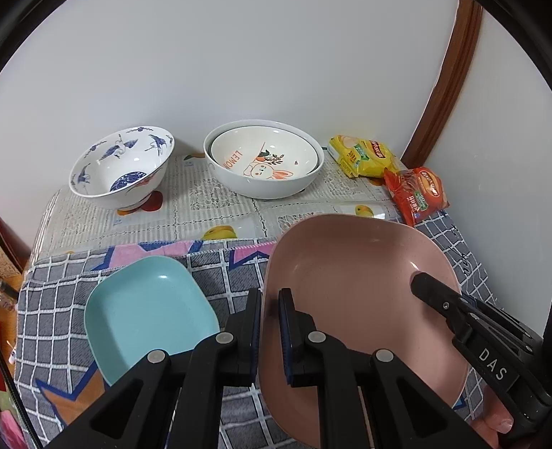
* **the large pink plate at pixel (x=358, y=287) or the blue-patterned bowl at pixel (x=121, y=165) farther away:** The blue-patterned bowl.
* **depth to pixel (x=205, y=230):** 296 millimeters.
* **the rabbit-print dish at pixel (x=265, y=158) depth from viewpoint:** 409 millimeters.
